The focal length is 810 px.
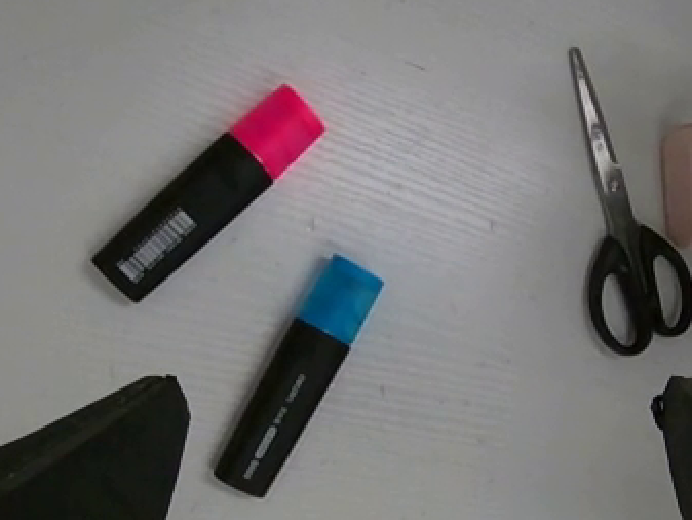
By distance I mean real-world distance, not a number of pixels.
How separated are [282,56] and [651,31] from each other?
20.1 centimetres

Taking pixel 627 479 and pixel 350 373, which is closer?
pixel 350 373

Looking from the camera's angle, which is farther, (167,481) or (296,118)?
(296,118)

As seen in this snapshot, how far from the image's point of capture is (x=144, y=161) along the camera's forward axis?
33.1cm

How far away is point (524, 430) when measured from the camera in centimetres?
38.3

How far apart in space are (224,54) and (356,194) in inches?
3.09

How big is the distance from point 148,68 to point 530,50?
0.178 meters

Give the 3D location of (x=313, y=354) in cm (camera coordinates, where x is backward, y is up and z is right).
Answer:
(-33.5, -3.9, -1.3)

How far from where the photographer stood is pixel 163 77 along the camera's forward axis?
33.4cm

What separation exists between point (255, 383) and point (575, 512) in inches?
7.03

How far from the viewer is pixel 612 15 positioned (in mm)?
405

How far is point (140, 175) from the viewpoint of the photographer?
0.331 m

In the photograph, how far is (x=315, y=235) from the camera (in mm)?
353

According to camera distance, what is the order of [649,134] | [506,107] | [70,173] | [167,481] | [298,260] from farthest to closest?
[649,134]
[506,107]
[298,260]
[70,173]
[167,481]

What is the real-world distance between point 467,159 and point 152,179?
0.140 metres

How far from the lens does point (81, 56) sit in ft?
1.067

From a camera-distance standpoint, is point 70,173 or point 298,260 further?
point 298,260

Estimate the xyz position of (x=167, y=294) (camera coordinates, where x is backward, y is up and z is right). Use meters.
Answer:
(-0.332, -0.014, -0.070)

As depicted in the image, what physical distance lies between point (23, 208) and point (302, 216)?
0.106 m

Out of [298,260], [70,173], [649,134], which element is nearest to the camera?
[70,173]

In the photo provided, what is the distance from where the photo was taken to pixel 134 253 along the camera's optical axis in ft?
1.041

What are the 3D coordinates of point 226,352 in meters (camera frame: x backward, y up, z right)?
(-0.339, -0.038, -0.048)

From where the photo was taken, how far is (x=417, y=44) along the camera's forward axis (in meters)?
0.370
